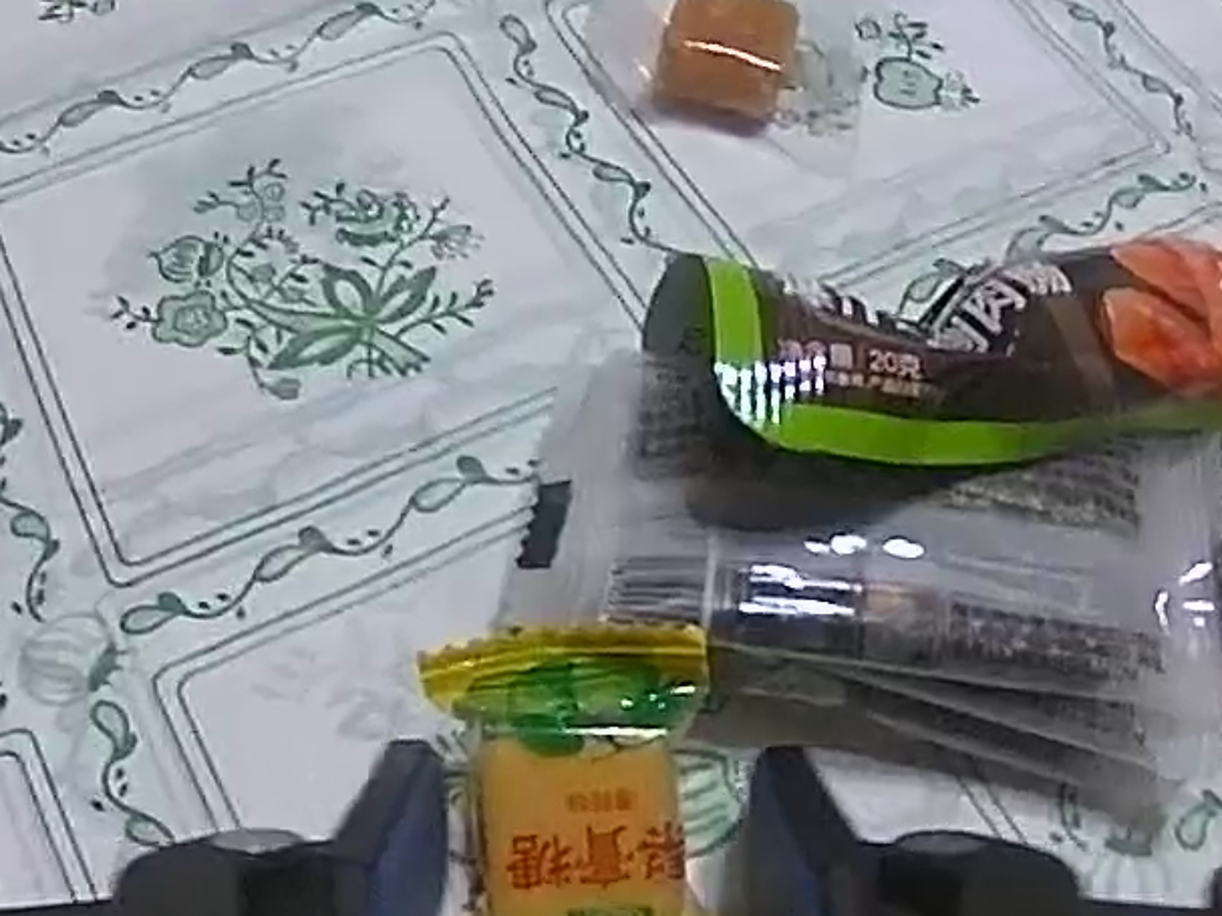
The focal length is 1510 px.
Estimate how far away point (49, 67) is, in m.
0.243
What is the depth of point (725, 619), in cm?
16.6
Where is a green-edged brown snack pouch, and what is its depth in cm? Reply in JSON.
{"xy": [1027, 359], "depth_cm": 17.4}
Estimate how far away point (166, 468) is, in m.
0.198
